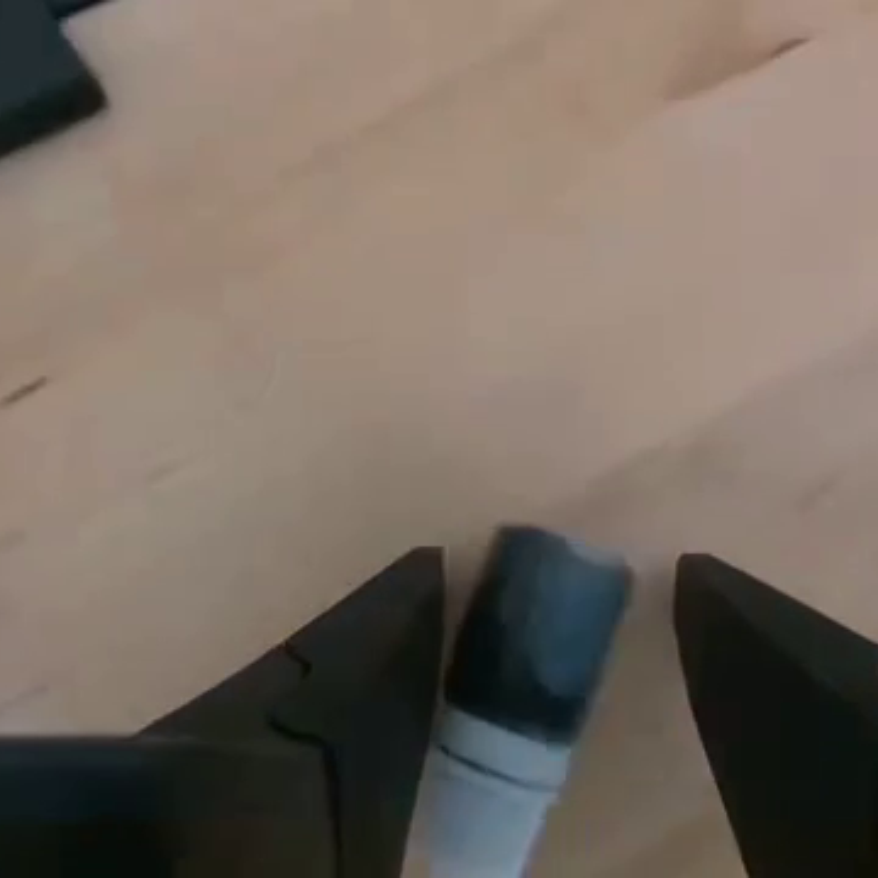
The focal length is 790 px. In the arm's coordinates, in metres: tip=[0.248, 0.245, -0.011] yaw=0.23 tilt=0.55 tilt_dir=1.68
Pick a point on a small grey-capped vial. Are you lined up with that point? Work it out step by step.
Small grey-capped vial: pixel (545, 618)
Going straight down, the gripper lands at: (577, 578)
Offset right in the image ~ -0.005 m
Offset up in the image ~ -0.005 m
Image right, in the arm's axes = (cos(yaw), sin(yaw)) = (cos(0.23), sin(0.23)) = (0.974, 0.228)
Image up, in the arm's axes = (-sin(yaw), cos(yaw)) = (-0.228, 0.974)
Move = offset right * image right + offset up * image up = -0.005 * (0.974, 0.228) + (-0.005) * (-0.228, 0.974) = (-0.004, -0.006) m
Target = tip + move = (0.248, 0.245) + (-0.004, -0.006) = (0.244, 0.239) m
Distance to move = sqrt((-0.004)**2 + (-0.006)**2) = 0.007 m
Lined up (within 0.02 m)? 0.007 < 0.02, so yes
